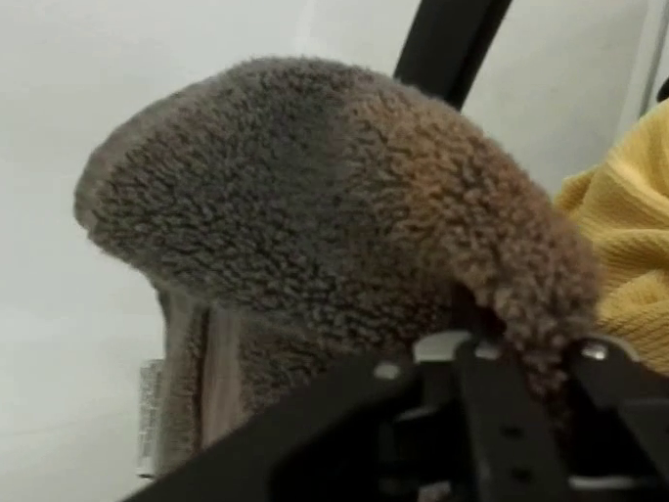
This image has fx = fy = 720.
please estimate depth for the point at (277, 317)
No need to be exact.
About 7 inches
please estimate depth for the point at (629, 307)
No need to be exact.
About 19 inches
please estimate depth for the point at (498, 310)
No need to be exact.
About 6 inches
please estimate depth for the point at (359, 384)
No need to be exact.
About 5 inches
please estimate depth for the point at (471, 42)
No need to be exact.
About 17 inches
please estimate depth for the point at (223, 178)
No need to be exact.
About 7 inches
